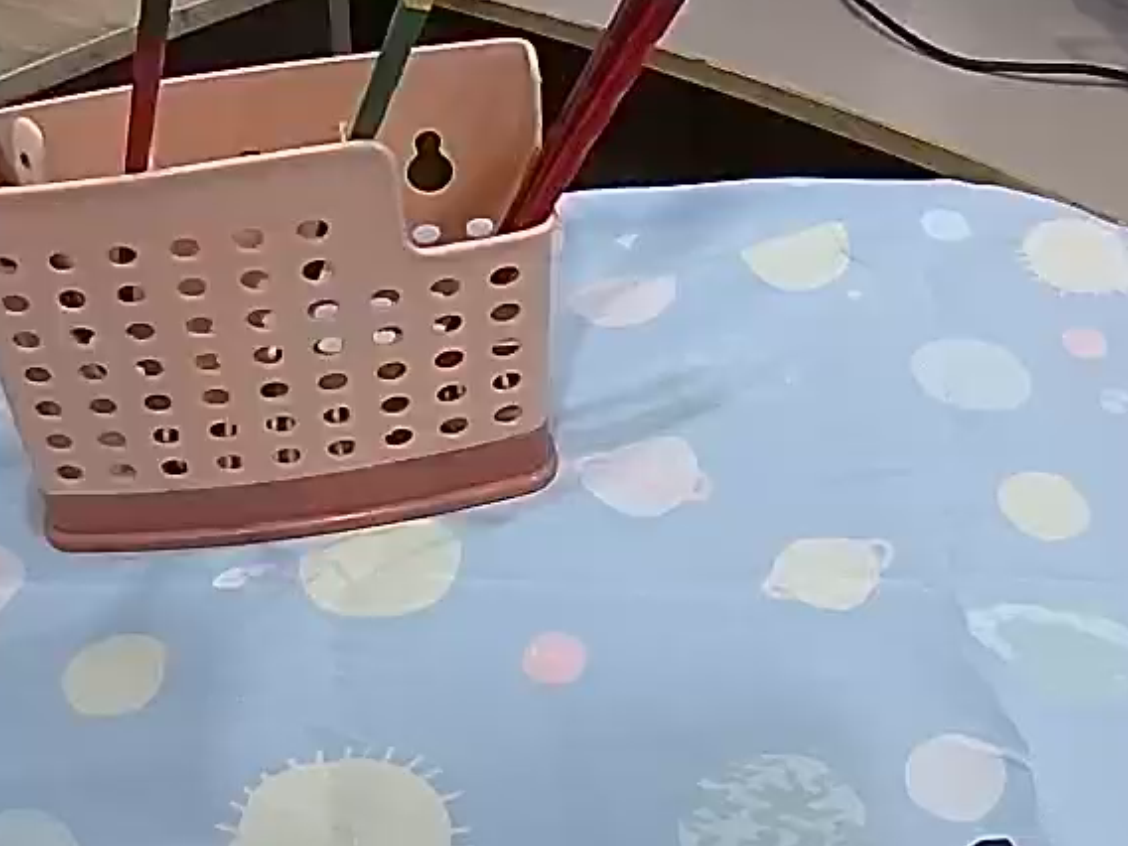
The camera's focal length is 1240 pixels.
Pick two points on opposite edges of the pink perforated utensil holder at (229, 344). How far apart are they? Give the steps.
Physical span ≈ 16.0 cm
Opposite edges: (227, 72), (283, 536)
Span in the image = √((283 − 227)² + (536 − 72)²) = 467 px
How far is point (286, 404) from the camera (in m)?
0.396
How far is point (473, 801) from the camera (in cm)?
34.7
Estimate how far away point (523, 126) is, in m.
0.391
